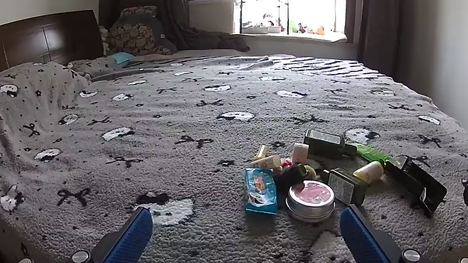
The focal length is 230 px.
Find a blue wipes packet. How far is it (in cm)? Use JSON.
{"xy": [260, 191], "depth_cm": 32.3}
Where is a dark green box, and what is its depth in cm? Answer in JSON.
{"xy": [348, 186], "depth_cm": 30.1}
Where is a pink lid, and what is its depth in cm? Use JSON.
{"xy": [310, 200], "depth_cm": 28.4}
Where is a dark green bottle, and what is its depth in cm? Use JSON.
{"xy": [325, 141], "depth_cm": 41.4}
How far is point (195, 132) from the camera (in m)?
0.520
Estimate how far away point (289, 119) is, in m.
0.564
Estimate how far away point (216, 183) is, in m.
0.354
